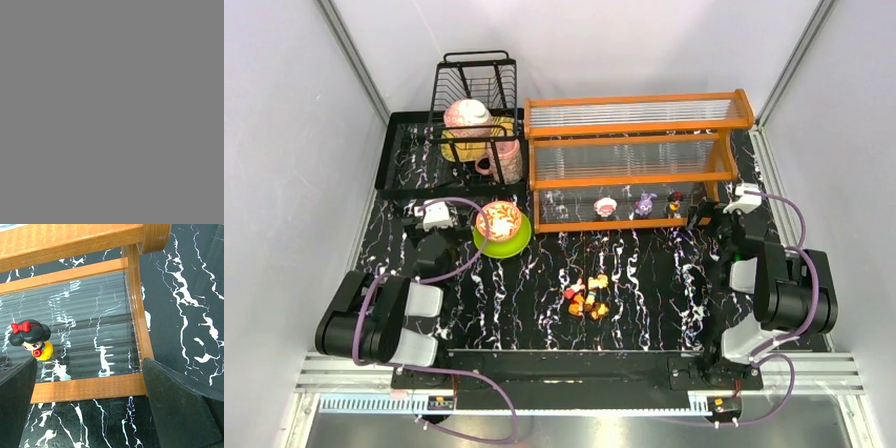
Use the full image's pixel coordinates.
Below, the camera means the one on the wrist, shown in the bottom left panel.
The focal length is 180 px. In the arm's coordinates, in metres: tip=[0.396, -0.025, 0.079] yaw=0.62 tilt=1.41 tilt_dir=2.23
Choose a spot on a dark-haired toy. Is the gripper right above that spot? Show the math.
Dark-haired toy: at (30, 340)
Going straight down, the gripper lands at: (98, 378)
Offset right in the picture ≈ -0.057 m
Offset up in the picture ≈ 0.027 m
Picture right, in the arm's axes = (cos(yaw), sin(yaw)) = (cos(0.62), sin(0.62)) = (0.814, 0.581)
Picture up, in the arm's axes = (-sin(yaw), cos(yaw)) = (-0.581, 0.814)
Move = offset right * picture right + offset up * picture up = -0.057 * (0.814, 0.581) + 0.027 * (-0.581, 0.814) = (-0.062, -0.011) m
Goal = tip + move = (0.396, -0.025) + (-0.062, -0.011) = (0.334, -0.036) m
Length of the move = sqrt((-0.062)^2 + (-0.011)^2) = 0.063 m
Lined up (within 0.02 m)? 0.063 >= 0.02, so no
